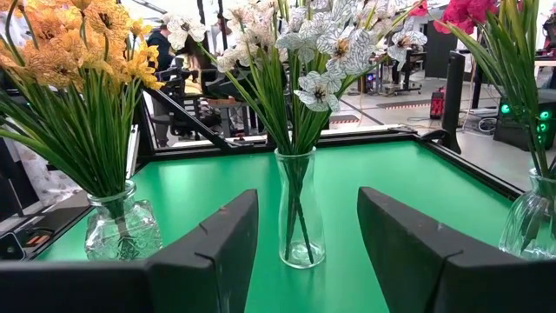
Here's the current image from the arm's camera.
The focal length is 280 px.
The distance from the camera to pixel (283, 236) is 34.8 cm.
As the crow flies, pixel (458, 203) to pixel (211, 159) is 57.8 cm.
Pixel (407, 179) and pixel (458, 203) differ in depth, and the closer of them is pixel (458, 203).
